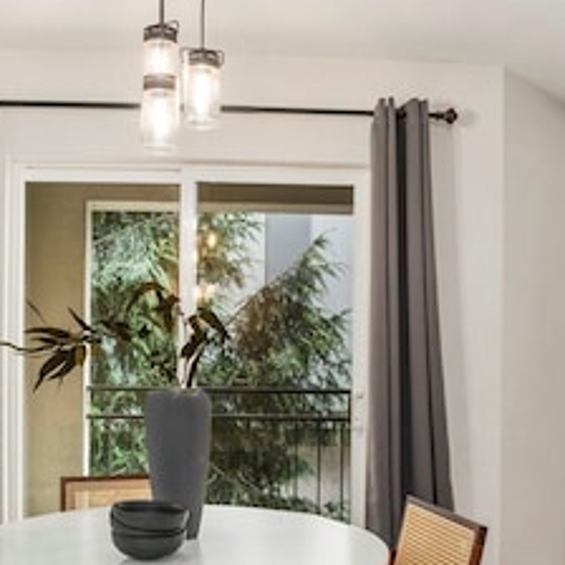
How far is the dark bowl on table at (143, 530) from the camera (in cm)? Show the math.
Edge pixels: (109, 530), (187, 530)
Actual size: about 17.8 cm
Size in pixels = 187 - 109 = 78 px
Focal length: about 930 px
Distance = focal length * actual size / size in pixels = 930 * 17.8 / 78 = 212.2 cm
